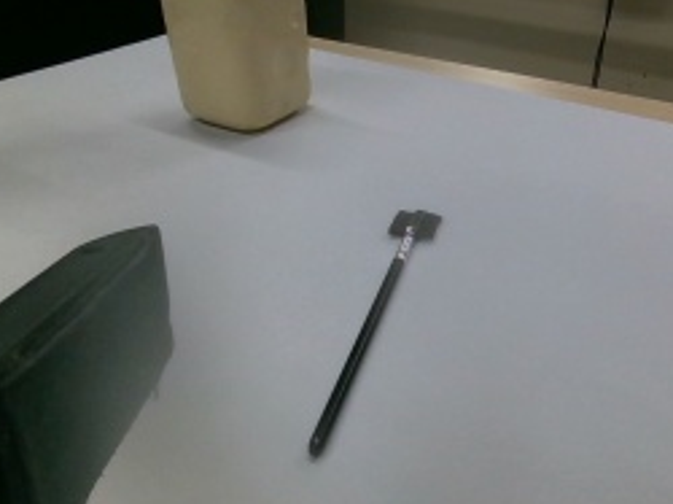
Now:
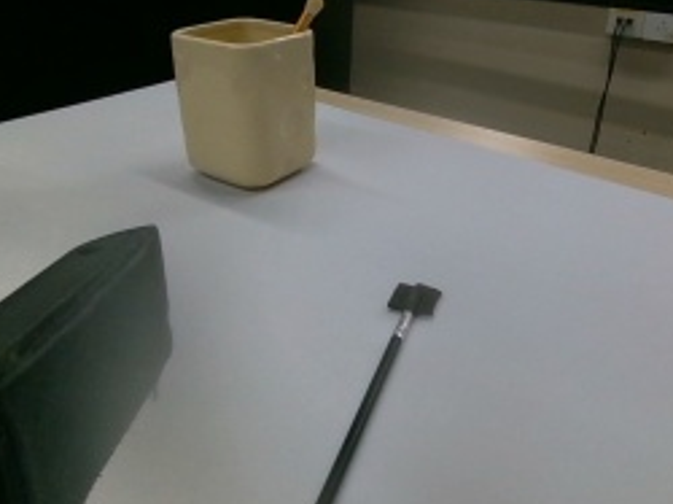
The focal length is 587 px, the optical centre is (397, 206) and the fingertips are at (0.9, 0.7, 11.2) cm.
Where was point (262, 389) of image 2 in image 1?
[266, 313]
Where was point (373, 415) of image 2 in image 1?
[375, 335]
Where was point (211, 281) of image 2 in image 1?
[211, 219]
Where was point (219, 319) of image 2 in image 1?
[220, 253]
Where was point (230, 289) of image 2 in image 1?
[230, 225]
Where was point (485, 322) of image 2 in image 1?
[487, 242]
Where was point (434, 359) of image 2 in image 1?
[435, 280]
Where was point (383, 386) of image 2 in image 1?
[386, 305]
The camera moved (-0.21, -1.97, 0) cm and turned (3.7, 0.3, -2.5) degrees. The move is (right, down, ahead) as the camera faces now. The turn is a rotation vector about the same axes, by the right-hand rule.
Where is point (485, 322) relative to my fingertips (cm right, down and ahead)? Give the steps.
In image 1: (487, 242)
Lens distortion: small
Without the rotation = (487, 242) rotated by (-3.7, -0.3, 2.5) degrees = (482, 284)
Parallax in y = 284 - 322 = -38 px
Pixels from centre = 284 - 206 = 78 px
Depth = (focal length * move down - pixels from centre * move ahead) / parallax = (587 * (-1.97) - 78 * 0) / (-38) = (-1156.39 - 0) / (-38) = -1156.39 / (-38) = 30.4 cm
Right of the camera = (x - centre x) * depth / focal length = (485 - 397) * 30.4 / 587 = 4.6 cm
Down from the camera = (y - centre y) * depth / focal length = (322 - 206) * 30.4 / 587 = 6.0 cm
From the fingertips = (right, down, depth) - fingertips = (4.6, 6.0, 30.4) - (0.9, 0.7, 11.2) = (3.7, 5.3, 19.2) cm
If I closed now, would that point be between the fingertips? no
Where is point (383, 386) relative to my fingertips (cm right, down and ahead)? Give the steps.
In image 1: (386, 305)
Lens distortion: small
Without the rotation = (386, 305) rotated by (-3.7, -0.3, 2.5) degrees = (378, 344)
Parallax in y = 344 - 386 = -42 px
Pixels from centre = 344 - 206 = 138 px
Depth = (focal length * move down - pixels from centre * move ahead) / parallax = (587 * (-1.97) - 138 * 0) / (-42) = (-1156.39 - 0) / (-42) = -1156.39 / (-42) = 27.5 cm
Right of the camera = (x - centre x) * depth / focal length = (383 - 397) * 27.5 / 587 = -0.7 cm
Down from the camera = (y - centre y) * depth / focal length = (386 - 206) * 27.5 / 587 = 8.4 cm
From the fingertips = (right, down, depth) - fingertips = (-0.7, 8.4, 27.5) - (0.9, 0.7, 11.2) = (-1.6, 7.7, 16.3) cm
If I closed now, would that point be between the fingertips? no
